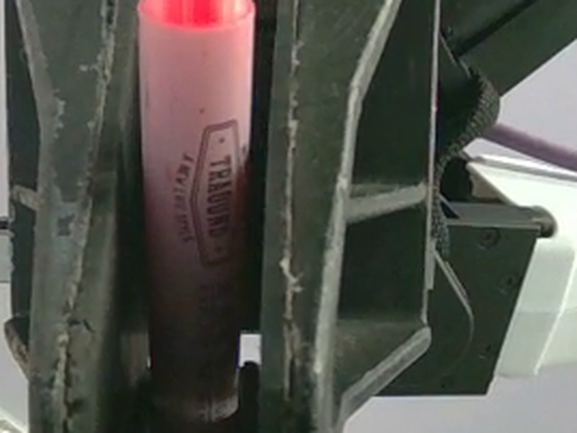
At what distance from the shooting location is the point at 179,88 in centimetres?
9.7

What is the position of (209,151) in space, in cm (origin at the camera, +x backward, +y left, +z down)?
(-9.9, 0.9, -0.7)

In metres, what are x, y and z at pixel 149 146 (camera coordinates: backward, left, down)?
(-0.101, 0.015, -0.008)

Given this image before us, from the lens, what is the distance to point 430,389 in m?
0.267

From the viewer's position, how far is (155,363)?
0.105 meters

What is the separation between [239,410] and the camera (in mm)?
108

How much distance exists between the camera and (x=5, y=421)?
641mm

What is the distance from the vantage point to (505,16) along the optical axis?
24.1 centimetres

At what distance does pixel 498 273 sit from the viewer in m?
0.266

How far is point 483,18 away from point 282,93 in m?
0.147

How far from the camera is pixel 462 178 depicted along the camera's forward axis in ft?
0.946

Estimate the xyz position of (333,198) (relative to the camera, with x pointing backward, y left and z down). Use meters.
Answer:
(-0.098, -0.004, -0.002)

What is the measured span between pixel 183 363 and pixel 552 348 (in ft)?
0.705

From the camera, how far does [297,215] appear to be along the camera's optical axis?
0.095m
